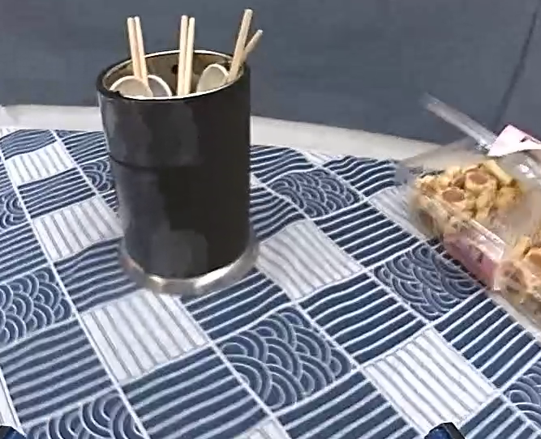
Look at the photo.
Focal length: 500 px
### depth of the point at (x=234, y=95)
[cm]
31.9 centimeters.

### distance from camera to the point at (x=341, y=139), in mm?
594 millimeters.

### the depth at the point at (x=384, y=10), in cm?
49.4 centimeters.

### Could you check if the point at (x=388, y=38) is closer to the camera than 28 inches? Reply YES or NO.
YES.

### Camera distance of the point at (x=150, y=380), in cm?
31.5 centimeters.

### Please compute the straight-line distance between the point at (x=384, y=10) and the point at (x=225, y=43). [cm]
18.6 centimeters.

